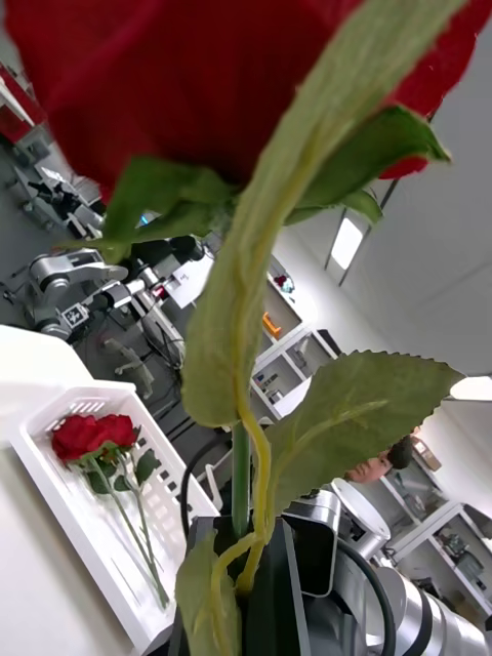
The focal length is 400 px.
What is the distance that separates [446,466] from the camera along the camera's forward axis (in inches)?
217.42

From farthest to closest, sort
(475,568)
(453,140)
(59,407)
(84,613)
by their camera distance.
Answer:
(475,568)
(453,140)
(59,407)
(84,613)

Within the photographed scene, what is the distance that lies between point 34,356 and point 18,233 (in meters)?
3.720

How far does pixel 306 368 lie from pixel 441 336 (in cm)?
185.0

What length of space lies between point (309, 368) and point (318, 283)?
126.0cm

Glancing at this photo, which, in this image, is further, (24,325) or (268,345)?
(268,345)

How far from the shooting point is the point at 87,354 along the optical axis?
3390 millimetres

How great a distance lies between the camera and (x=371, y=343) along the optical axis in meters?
5.754

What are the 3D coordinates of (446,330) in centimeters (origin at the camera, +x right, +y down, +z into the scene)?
(227.7, 2.6, 449.8)

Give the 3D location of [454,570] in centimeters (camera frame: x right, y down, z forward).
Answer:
(268.0, 308.6, 505.5)

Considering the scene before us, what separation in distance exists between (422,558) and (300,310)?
3.704m

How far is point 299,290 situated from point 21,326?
429.6 cm

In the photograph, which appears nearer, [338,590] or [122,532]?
[338,590]

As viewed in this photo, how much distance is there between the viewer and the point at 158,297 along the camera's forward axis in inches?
126.99

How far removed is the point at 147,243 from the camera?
2.150 metres

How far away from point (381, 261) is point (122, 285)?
3.486 m

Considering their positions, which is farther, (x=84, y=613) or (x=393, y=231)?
(x=393, y=231)

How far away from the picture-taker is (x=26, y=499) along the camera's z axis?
509 mm

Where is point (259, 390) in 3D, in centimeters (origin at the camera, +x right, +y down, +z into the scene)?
(22.3, 85.7, 558.8)

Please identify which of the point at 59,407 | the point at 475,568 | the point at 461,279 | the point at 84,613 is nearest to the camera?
the point at 84,613

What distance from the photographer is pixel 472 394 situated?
4942 millimetres

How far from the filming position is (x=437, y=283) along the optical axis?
13.352 feet

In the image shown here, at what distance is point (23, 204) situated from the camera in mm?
4704
